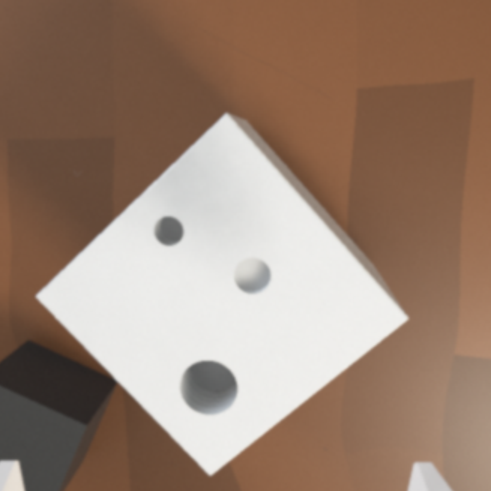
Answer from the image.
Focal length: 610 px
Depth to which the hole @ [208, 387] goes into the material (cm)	1.9
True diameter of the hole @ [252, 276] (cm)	1.0
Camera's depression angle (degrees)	79
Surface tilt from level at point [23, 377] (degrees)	90
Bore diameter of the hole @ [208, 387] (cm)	1.7
